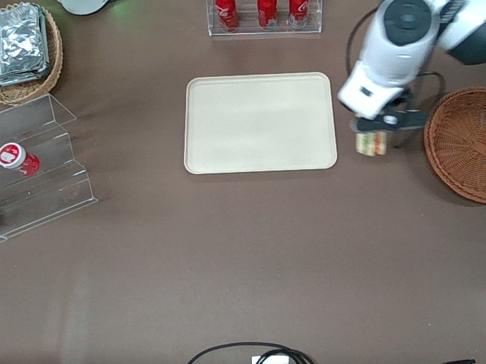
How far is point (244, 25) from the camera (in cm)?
124.9
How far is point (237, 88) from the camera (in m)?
1.190
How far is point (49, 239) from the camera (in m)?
1.063
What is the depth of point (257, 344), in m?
0.956
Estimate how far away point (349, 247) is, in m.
1.023
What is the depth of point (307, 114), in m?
1.151
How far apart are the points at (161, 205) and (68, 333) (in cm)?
32.8
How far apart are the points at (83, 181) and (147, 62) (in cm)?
35.6
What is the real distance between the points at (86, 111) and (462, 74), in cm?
98.6
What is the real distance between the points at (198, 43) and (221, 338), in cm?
74.5
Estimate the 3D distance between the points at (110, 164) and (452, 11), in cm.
85.9
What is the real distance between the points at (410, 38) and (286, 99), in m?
0.609
